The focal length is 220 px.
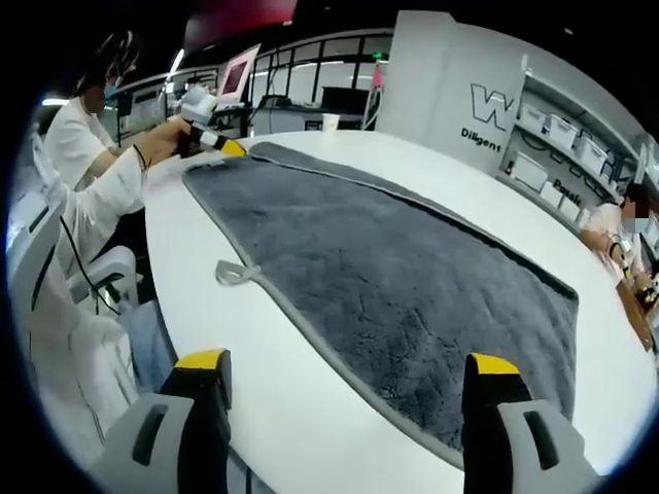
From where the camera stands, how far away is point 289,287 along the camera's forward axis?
17.8 centimetres

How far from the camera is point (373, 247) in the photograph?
0.235 metres

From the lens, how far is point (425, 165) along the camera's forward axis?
638 mm

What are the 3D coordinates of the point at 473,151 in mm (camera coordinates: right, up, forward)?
(1579, 1260, 2070)

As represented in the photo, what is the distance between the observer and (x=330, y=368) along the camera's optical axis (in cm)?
13.3

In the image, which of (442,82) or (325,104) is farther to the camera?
(325,104)

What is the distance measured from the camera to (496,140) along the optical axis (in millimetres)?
1792

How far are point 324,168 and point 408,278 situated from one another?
29.5 centimetres

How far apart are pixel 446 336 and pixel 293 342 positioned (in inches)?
4.76

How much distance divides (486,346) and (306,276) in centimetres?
17.5

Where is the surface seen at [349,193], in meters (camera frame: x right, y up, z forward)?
(0.012, 0.097, 0.332)

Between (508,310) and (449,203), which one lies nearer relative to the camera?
(508,310)

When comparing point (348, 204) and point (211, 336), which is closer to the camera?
point (211, 336)

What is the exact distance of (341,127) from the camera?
2.407 meters

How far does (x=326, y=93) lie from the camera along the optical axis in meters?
3.231

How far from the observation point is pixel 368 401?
0.382 ft

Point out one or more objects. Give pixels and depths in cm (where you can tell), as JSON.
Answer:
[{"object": "chair", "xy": [41, 267]}, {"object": "towel", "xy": [403, 267], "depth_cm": 21.6}]

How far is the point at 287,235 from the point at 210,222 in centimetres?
10.9
